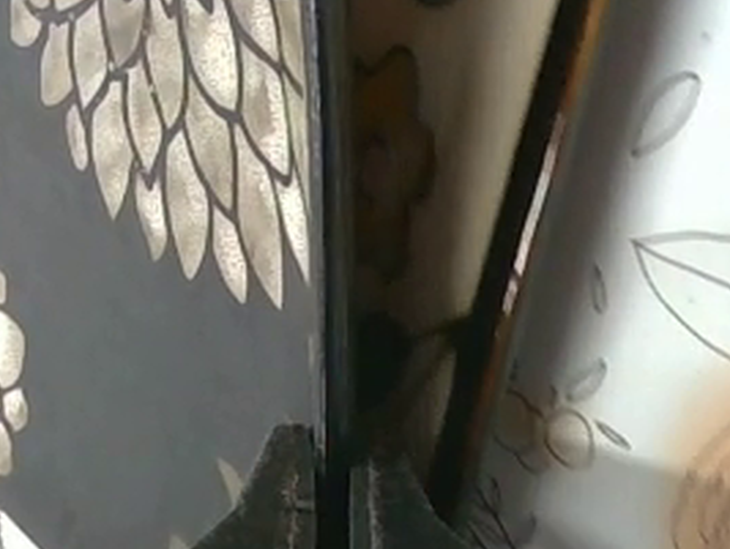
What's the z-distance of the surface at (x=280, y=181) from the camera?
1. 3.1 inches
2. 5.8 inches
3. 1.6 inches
2.
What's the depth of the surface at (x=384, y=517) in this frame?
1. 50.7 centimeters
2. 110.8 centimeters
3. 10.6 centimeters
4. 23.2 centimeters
3.
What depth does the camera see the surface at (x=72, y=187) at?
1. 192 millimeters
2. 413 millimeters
1.
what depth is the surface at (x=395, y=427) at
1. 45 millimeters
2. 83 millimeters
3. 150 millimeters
3.
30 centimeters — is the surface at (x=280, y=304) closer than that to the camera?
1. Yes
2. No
1.
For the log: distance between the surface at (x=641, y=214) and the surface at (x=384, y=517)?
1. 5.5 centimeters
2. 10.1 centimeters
1.
